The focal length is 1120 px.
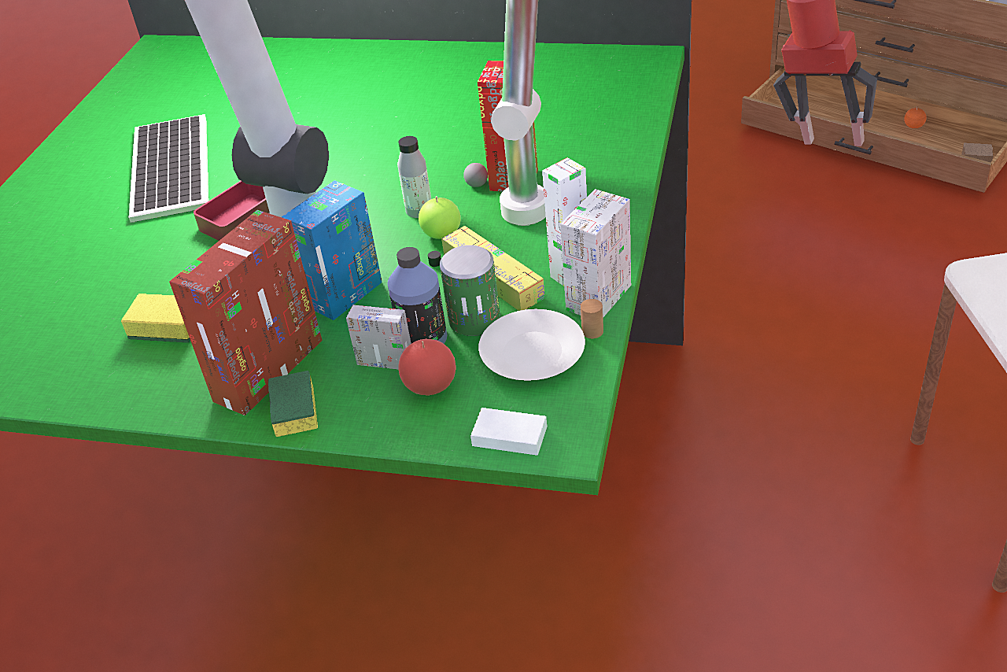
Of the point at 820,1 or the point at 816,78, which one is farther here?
the point at 816,78

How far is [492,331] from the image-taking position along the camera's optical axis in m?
1.556

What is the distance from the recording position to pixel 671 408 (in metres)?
2.515

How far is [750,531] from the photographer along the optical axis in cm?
224.0

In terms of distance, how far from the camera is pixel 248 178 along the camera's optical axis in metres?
1.673

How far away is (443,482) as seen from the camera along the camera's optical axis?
2408 mm

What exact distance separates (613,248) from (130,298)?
74.2cm

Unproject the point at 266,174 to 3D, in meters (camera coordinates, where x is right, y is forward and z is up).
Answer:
(-0.348, 1.648, 0.237)

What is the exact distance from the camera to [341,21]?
2281 millimetres

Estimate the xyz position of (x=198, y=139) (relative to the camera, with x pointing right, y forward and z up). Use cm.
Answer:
(-54.7, 201.8, 35.2)

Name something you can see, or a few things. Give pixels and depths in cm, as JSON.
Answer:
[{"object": "cap", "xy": [434, 258], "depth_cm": 169.3}, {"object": "box", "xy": [596, 251], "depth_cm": 149.4}]

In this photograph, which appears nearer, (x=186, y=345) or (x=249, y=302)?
(x=249, y=302)

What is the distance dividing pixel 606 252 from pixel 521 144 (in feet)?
0.856

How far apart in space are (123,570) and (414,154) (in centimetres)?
114.5

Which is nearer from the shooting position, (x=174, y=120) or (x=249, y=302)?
(x=249, y=302)

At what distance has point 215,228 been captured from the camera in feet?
5.871

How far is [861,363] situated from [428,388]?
1439 millimetres

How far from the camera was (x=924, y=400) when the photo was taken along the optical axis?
7.504 feet
